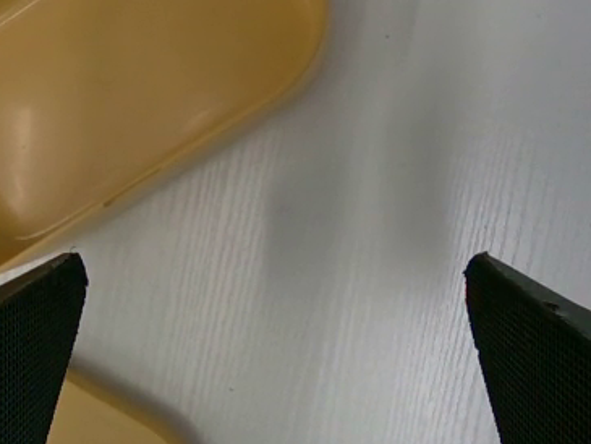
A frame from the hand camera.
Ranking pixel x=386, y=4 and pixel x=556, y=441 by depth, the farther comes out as pixel x=386, y=4.
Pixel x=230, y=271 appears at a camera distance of 260 millimeters.
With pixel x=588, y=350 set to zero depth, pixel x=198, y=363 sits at 173 millimeters.
